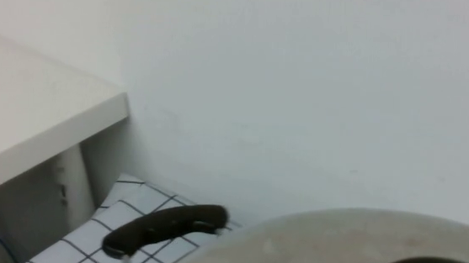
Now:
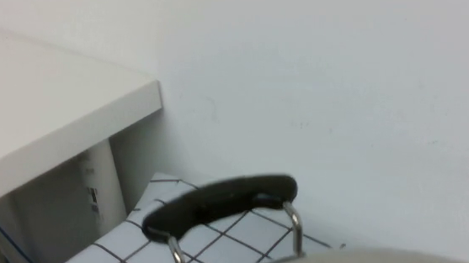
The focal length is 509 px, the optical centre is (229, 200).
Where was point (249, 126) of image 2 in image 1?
[205, 140]
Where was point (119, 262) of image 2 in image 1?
[85, 257]
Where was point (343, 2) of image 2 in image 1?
[282, 49]
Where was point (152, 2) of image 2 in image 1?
[122, 25]
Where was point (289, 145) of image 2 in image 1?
[238, 160]
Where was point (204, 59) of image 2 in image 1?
[166, 79]
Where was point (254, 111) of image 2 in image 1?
[209, 128]
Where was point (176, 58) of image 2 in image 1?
[142, 75]
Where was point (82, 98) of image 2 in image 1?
[56, 106]
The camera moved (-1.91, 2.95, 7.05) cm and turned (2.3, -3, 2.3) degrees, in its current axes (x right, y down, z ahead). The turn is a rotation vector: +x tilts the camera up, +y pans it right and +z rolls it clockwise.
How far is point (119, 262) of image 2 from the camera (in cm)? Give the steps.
Same point in image 1: (85, 257)
Lens distortion: small
Without the rotation = (85, 257) rotated by (-2.3, 3, -2.3) degrees = (115, 282)
Disparity in y = 282 - 262 = 20 px
Pixels from centre = 282 - 200 = 82 px
Depth = (focal length × move down - pixels from centre × move ahead) / disparity = (509 × 2.95 - 82 × 7.05) / 20 = (1501.55 - 578.1) / 20 = 923.45 / 20 = 46.2 cm
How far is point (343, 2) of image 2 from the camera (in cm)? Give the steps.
Same point in image 1: (282, 49)
Lens distortion: small
Without the rotation = (282, 49) rotated by (-2.3, 3, -2.3) degrees = (303, 68)
Disparity in y = 68 - 2 = 66 px
Pixels from centre = 68 - 200 = -132 px
Depth = (focal length × move down - pixels from centre × move ahead) / disparity = (509 × 2.95 - (-132) × 7.05) / 66 = (1501.55 - (-930.6)) / 66 = 2432.15 / 66 = 36.9 cm
